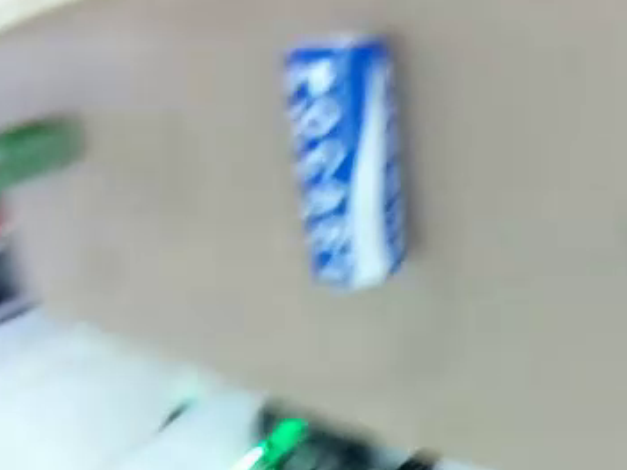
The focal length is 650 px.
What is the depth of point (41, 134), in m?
0.57
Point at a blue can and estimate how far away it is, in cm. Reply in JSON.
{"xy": [346, 164], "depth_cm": 34.3}
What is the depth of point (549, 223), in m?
0.33
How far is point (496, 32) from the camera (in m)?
0.31
